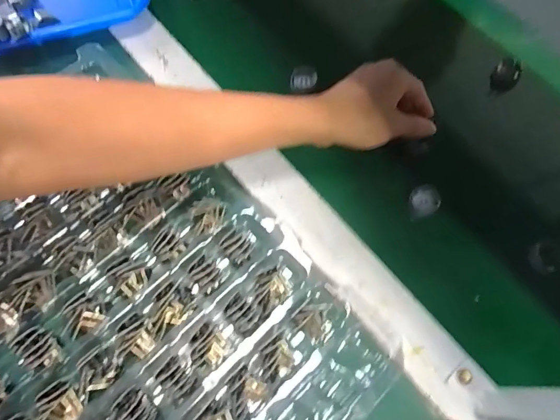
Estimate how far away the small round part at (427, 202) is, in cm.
39.9
